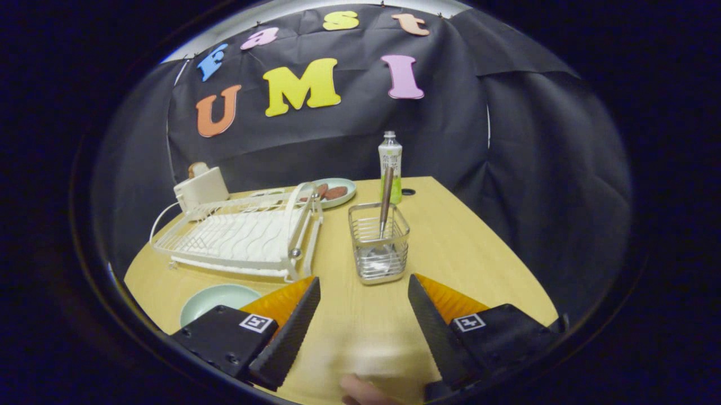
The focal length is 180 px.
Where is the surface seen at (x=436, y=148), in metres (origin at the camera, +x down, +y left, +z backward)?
(-0.299, -0.314, -0.726)

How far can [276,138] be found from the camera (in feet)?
2.231

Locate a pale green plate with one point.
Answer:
(214,297)

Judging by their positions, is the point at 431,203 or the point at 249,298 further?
the point at 431,203

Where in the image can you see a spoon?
(385, 210)

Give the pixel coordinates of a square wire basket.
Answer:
[378,242]

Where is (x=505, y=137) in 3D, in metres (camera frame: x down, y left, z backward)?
(-0.349, -0.614, -0.555)

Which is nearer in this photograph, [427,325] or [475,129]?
[427,325]

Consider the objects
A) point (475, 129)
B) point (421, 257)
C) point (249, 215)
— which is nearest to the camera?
point (421, 257)

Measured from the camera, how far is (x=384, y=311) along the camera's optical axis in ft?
0.599

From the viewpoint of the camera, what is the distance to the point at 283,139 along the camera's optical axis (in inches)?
27.01

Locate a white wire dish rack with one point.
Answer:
(239, 238)

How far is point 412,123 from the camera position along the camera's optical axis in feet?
2.243

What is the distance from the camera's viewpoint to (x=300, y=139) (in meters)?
0.697

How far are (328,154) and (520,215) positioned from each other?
887mm

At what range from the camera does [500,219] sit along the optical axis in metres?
0.679

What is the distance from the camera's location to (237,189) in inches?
29.59

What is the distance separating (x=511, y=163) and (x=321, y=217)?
782 millimetres

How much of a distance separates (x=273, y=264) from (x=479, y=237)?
13.71 inches

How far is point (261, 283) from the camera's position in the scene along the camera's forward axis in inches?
8.81

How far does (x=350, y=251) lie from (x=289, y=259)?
121 millimetres
